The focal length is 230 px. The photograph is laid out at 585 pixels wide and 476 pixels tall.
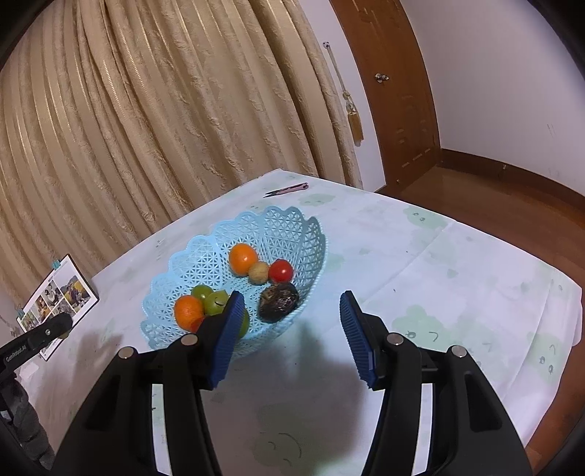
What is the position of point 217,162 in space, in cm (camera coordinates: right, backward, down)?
(-31.5, -90.2, -33.6)

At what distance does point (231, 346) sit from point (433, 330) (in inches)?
5.80

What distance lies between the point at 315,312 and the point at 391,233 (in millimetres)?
133

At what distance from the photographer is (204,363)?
2.60 inches

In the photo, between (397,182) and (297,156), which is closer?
(297,156)

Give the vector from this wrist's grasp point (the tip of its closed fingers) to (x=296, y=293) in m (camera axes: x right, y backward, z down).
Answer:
(0.005, -0.063, 0.010)

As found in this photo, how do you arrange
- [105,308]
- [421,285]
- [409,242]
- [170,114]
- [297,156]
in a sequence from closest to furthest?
[421,285] → [409,242] → [105,308] → [170,114] → [297,156]

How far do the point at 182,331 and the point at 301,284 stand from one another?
13.6 cm

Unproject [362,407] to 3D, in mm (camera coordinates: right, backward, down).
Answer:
(49, -115, 113)

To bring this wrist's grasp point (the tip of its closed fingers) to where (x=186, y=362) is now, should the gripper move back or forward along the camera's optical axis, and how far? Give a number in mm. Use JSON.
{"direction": "back", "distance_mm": 68}

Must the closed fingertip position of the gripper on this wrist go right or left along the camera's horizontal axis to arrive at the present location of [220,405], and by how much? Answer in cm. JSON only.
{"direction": "left", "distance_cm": 5.9}

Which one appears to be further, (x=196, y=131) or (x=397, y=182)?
(x=397, y=182)

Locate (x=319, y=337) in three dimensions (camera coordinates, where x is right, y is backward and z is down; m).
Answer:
(0.025, -0.175, 0.081)

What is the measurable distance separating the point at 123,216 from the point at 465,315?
1015 mm

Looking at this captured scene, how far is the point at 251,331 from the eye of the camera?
20.0cm

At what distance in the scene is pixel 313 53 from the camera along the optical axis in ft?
2.561

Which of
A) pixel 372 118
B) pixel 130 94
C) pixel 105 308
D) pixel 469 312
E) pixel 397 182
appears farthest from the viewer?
pixel 397 182

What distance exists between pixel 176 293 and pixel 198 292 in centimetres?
4.0

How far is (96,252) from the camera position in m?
0.720

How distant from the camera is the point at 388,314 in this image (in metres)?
0.168

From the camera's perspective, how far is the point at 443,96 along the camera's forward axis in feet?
4.711

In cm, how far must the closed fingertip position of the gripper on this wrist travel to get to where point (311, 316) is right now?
7.7

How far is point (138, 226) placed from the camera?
0.787m

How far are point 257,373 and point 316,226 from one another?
0.477 ft

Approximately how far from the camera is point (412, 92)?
1.391m

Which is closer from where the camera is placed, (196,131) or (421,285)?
(421,285)

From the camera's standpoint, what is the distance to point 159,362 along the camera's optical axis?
65 millimetres
